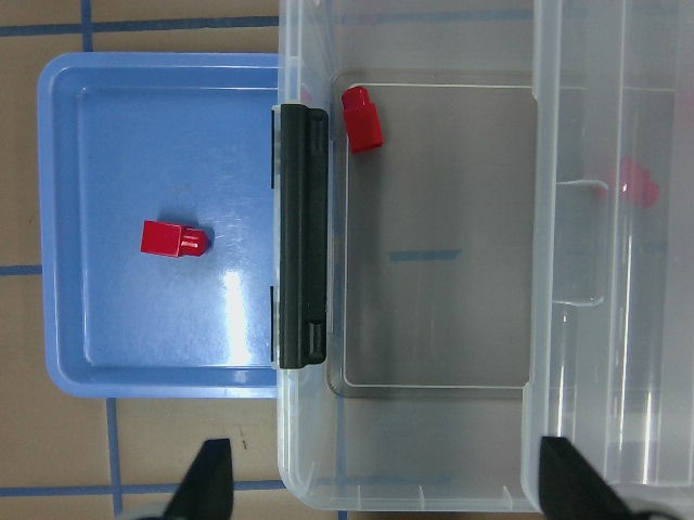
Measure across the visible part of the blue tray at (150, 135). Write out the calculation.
True size ~ 33.3 cm
Edges: (157, 54), (157, 395)
Apparent size = 395 - 54 = 341 px
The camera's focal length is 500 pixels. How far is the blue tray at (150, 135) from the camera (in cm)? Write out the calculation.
Depth = focal length * true size / apparent size = 500 * 33.3 / 341 = 48.8 cm
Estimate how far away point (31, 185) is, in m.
0.509
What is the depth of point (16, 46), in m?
0.502
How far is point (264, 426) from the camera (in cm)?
52.4
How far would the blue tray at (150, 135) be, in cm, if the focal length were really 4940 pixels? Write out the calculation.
Depth = focal length * true size / apparent size = 4940 * 33.3 / 341 = 482.4 cm
